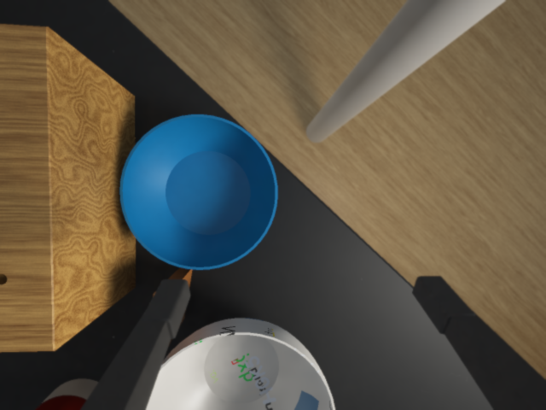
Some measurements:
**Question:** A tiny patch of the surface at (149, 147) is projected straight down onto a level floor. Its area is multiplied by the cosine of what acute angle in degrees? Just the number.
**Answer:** 64

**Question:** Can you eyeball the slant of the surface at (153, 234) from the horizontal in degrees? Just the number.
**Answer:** 61

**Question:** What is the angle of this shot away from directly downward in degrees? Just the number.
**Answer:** 5

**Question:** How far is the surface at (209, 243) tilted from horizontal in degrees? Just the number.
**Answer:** 51

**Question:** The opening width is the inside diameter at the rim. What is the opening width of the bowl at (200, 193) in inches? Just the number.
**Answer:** 3.7

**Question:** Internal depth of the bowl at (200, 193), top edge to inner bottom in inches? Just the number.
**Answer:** 1.0

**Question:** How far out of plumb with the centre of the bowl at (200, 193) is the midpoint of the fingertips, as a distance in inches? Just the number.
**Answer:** 2.4

